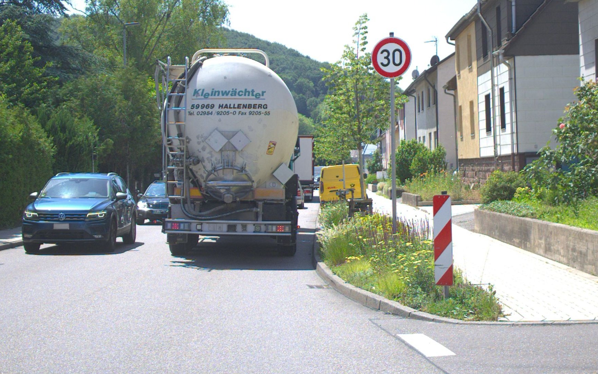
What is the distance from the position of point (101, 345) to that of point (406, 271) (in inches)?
228

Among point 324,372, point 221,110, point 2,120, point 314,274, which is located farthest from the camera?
point 2,120

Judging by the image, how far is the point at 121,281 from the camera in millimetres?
17519

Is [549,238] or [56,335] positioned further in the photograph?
[549,238]

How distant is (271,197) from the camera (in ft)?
69.7

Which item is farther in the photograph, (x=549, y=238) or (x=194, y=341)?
(x=549, y=238)

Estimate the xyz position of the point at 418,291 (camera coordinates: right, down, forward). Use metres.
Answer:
(1.38, 1.20, 13.56)

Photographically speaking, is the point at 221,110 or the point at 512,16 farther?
the point at 512,16

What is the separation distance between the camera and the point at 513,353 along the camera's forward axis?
32.3ft

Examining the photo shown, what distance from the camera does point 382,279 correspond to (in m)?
15.7

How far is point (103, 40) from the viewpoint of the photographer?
6866cm

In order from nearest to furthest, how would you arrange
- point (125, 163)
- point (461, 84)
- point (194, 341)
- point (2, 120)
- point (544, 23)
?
1. point (194, 341)
2. point (2, 120)
3. point (544, 23)
4. point (125, 163)
5. point (461, 84)

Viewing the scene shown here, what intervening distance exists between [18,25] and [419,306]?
1650 inches

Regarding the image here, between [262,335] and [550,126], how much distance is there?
1103 inches

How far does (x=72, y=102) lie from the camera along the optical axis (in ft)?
168

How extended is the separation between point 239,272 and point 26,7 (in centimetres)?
3638

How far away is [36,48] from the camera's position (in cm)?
5122

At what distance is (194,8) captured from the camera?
2676 inches

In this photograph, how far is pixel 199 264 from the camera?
20.9 meters

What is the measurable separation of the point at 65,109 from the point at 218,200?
102 ft

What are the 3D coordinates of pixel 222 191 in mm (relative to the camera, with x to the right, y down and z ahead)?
(-1367, 87, 20984)

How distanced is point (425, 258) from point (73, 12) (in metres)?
45.9

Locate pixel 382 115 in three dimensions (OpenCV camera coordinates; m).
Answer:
(1.77, -1.51, 24.94)
